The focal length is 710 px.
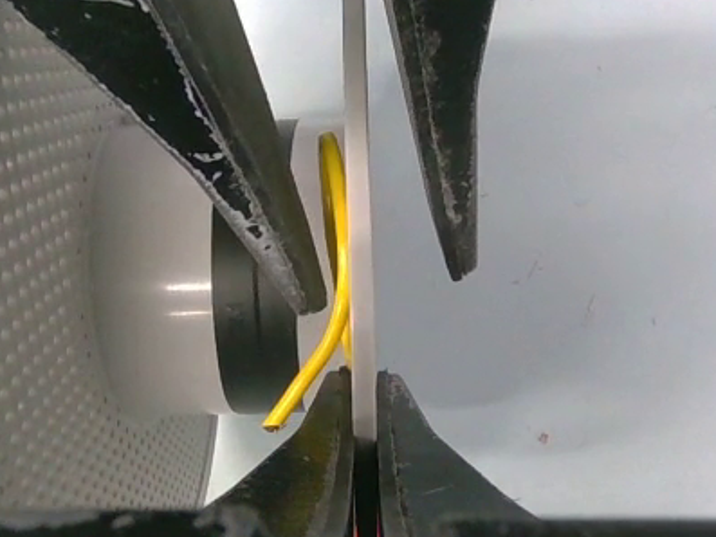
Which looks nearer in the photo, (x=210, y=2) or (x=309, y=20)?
(x=210, y=2)

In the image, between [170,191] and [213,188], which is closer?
[213,188]

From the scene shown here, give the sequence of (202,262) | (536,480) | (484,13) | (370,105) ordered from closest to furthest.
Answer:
(484,13)
(202,262)
(536,480)
(370,105)

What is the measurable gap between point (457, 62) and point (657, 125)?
0.244 meters

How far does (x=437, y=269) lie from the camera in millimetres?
298

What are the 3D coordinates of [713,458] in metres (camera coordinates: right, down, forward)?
(0.146, 0.078, 0.281)

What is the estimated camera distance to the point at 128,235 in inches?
6.33

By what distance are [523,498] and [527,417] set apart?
3.3 centimetres

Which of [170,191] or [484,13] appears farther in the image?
[170,191]

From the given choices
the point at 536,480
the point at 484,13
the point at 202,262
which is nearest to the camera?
the point at 484,13

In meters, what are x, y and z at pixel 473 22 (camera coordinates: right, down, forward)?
(0.015, -0.031, 0.090)

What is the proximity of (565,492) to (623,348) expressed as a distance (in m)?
0.064

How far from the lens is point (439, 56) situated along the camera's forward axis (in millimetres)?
93

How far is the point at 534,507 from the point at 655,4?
225 millimetres

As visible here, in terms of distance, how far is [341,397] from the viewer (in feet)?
0.411

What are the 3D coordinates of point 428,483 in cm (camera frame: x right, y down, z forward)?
(0.9, 2.7, 8.6)

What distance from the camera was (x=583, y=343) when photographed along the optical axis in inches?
11.44

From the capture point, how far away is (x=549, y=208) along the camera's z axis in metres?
0.301

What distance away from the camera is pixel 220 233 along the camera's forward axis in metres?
0.164

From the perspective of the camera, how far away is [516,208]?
0.301m

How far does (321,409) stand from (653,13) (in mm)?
275

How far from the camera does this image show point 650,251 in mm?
296

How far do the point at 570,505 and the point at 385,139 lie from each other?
6.77 inches
